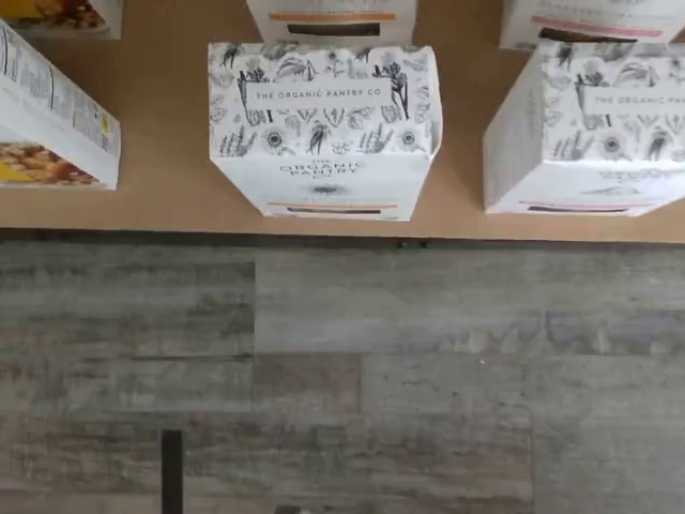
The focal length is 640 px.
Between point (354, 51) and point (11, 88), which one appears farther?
point (11, 88)

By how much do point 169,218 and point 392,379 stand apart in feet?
0.777

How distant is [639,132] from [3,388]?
558 millimetres

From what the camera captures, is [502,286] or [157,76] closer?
[157,76]

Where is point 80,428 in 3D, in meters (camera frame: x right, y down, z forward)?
(-0.243, 0.143, 0.583)

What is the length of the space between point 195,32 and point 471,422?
0.408 metres

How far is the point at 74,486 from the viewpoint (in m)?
0.578

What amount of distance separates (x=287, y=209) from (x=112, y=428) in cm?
26.8

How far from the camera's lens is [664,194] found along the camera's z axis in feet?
1.358

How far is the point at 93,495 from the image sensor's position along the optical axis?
1.891 feet

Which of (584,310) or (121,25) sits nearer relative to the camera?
(121,25)

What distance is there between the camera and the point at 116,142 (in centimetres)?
51.8

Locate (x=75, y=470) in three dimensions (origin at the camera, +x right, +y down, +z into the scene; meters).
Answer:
(-0.246, 0.179, 0.579)

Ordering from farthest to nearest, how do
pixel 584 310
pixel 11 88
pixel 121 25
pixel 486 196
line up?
pixel 584 310 > pixel 121 25 > pixel 486 196 > pixel 11 88

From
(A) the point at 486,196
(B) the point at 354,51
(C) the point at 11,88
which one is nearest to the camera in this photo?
(B) the point at 354,51

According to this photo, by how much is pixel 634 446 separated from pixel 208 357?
15.05 inches

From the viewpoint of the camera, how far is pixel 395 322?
1.913ft

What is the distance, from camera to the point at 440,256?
589 mm

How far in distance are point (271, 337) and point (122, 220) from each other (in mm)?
163

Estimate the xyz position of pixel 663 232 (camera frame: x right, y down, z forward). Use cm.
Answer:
(24.6, -2.8, 51.4)

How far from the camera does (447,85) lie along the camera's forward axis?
0.531 m

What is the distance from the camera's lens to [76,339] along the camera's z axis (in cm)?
59.1

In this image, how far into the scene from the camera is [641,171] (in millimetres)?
353
